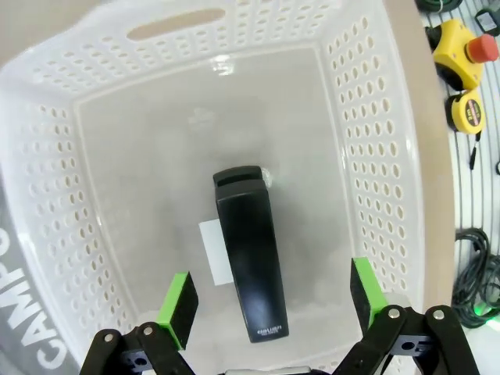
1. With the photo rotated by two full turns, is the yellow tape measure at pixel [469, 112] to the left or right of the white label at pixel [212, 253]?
Right
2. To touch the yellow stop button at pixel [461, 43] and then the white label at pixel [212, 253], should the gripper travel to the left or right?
Left
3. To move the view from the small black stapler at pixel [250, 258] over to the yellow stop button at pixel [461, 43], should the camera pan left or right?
Right
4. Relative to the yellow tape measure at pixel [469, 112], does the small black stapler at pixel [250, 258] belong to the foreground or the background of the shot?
The foreground
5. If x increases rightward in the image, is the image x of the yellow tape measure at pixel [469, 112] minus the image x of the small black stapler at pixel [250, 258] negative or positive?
Positive
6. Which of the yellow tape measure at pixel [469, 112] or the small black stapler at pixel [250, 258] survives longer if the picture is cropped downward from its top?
The small black stapler
